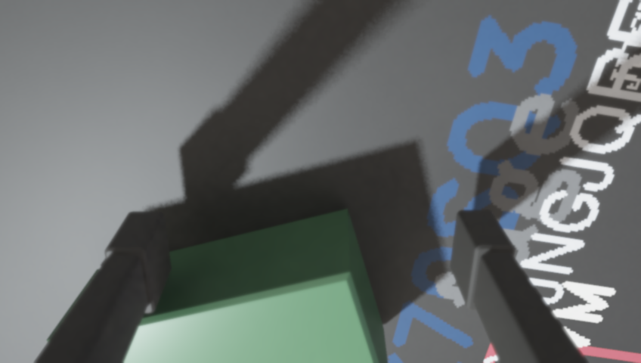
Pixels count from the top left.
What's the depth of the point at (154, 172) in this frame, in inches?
4.7 inches
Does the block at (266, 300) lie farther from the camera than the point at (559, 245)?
No
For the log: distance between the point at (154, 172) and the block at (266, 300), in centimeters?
4.1 centimeters
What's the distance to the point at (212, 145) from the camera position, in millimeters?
117 millimeters
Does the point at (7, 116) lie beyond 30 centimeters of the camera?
No
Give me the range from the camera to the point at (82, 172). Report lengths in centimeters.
12.1 centimeters
